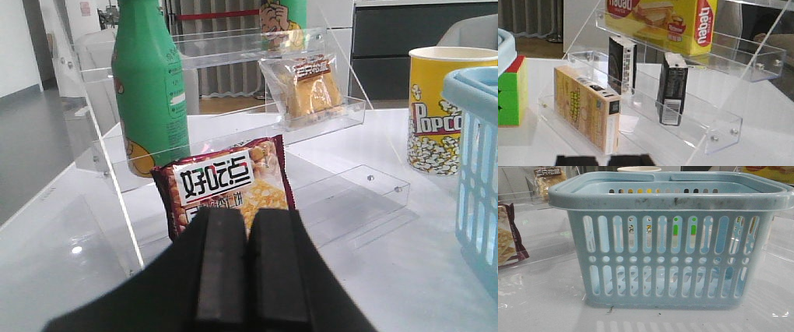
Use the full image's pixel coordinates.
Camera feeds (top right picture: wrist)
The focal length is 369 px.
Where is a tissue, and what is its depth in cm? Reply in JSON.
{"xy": [622, 64], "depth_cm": 50.0}
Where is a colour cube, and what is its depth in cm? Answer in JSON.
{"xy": [509, 92], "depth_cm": 55.6}
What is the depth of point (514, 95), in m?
0.558
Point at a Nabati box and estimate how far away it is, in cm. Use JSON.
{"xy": [662, 9], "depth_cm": 48.4}
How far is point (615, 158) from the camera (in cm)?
11.5
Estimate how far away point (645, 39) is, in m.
0.527
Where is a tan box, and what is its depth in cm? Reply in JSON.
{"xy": [584, 106], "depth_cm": 52.2}
